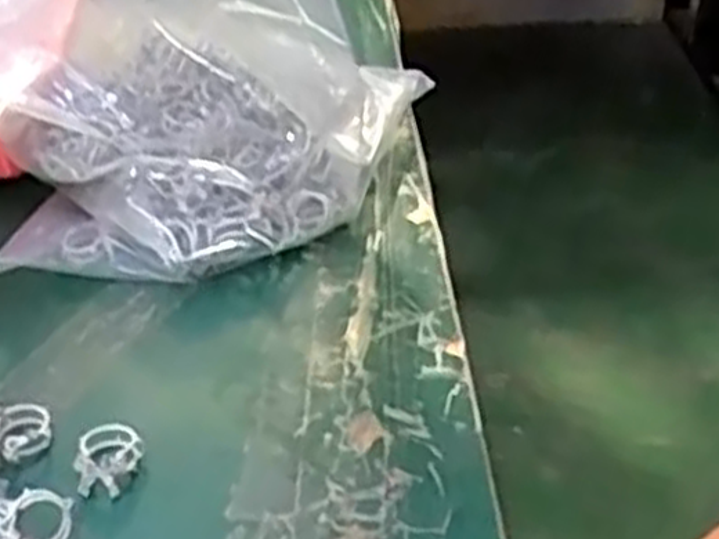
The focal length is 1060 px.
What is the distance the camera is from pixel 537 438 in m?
1.402

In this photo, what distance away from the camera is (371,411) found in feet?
1.503

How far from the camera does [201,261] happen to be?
52.6cm

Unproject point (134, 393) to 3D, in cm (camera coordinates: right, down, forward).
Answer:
(-9.9, 5.4, 46.4)

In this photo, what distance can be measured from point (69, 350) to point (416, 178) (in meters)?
0.216

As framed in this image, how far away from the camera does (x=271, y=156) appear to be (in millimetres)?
530

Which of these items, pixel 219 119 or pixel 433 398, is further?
pixel 219 119

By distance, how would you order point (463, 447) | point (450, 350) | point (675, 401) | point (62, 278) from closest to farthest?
point (463, 447) < point (450, 350) < point (62, 278) < point (675, 401)

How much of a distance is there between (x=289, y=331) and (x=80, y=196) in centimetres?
14.5

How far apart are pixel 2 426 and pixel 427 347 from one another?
0.625ft

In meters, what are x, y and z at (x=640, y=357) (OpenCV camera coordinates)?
(0.406, 0.126, 1.580)

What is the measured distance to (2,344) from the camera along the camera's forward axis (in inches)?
19.66

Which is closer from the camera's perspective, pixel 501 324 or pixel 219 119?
pixel 219 119

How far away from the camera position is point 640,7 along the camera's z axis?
216.6 cm

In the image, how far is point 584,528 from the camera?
1.324 m

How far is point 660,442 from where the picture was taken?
143.4 cm

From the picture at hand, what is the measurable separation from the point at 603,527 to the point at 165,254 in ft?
3.117

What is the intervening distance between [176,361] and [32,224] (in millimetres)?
139

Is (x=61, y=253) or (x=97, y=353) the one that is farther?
(x=61, y=253)

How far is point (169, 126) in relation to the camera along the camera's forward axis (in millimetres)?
547

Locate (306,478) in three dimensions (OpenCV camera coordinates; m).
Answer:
(-0.022, 0.083, 0.430)

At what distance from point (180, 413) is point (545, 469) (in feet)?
3.259

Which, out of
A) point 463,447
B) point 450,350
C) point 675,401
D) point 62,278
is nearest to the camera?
point 463,447
